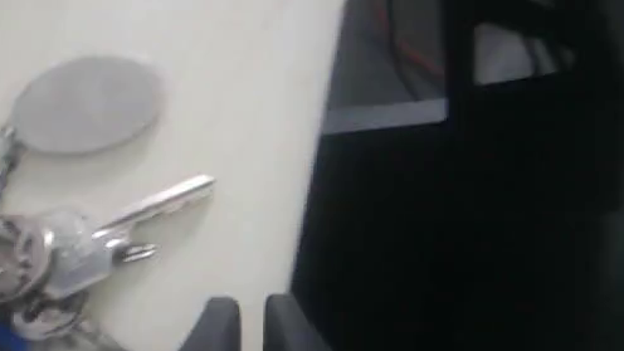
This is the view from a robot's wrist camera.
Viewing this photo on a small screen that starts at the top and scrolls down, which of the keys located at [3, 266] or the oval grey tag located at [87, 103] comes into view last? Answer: The keys.
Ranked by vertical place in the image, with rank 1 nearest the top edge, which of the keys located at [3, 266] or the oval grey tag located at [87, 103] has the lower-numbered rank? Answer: The oval grey tag.
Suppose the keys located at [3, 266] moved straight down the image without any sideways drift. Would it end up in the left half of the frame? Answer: Yes.
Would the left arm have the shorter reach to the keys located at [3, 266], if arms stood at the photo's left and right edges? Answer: Yes.
